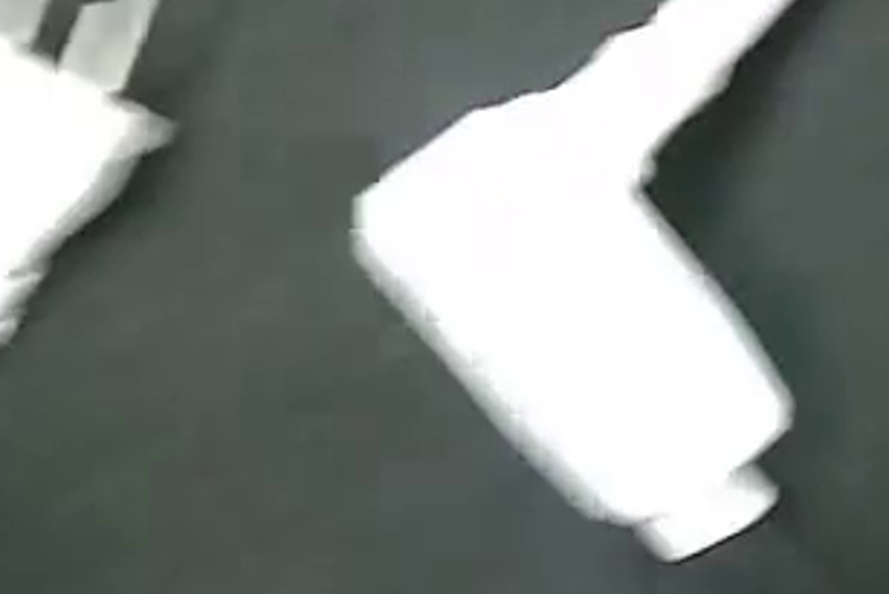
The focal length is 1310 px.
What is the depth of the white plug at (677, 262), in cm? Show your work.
Real size ≈ 5.0 cm
Opposite edges: (565, 81), (782, 431)
Size in pixels = √((782 − 565)² + (431 − 81)²) = 412 px
Distance = focal length × real size ÷ size in pixels = 1310 × 5.0 ÷ 412 = 15.9 cm
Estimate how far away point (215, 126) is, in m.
0.17
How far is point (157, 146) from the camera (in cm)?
17.2
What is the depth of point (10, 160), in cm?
16.5
